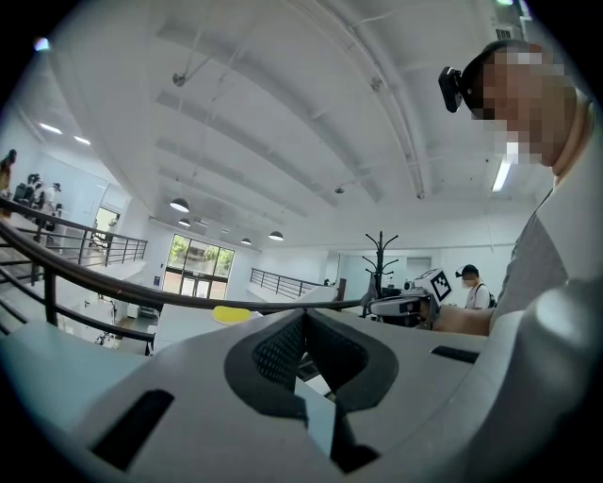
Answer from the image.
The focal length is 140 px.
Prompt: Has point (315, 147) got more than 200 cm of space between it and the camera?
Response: Yes.

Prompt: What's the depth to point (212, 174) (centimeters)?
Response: 331.0 cm.

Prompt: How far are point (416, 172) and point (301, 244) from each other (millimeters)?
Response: 4047 mm.

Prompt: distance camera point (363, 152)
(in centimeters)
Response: 219.1 cm.

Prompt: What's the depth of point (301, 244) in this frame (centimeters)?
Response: 516.6 cm.

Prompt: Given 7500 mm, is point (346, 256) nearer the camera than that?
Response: Yes.

